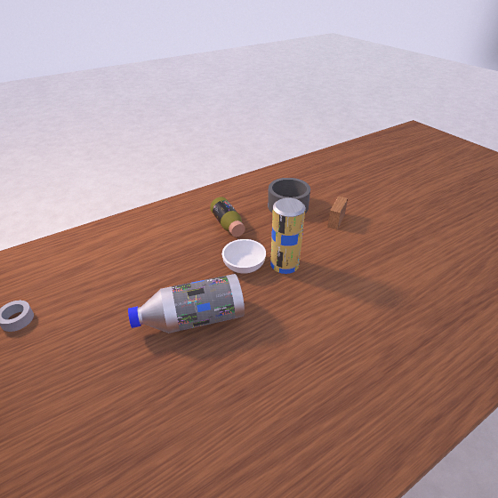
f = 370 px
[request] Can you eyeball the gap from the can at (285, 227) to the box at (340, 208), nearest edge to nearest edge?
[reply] 0.129 metres
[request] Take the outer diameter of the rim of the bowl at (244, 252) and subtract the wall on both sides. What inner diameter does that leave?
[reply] 0.073 metres
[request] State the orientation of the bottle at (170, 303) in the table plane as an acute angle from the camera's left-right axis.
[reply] 16°
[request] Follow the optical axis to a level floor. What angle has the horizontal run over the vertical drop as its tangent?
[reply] 50°
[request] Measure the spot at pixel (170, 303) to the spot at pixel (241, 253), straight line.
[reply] 0.212 metres
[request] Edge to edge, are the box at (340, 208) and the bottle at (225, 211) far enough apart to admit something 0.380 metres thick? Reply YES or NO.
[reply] NO
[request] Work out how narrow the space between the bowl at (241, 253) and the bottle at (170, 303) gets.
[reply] 0.038 metres
